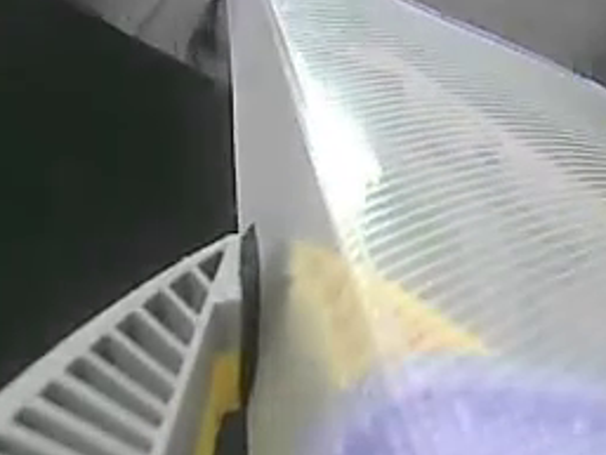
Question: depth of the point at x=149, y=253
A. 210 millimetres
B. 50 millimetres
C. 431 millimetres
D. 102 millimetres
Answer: C

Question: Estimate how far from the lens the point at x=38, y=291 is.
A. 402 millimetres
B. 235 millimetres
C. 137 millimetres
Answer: A

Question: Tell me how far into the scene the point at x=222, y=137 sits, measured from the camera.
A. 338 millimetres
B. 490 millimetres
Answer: B

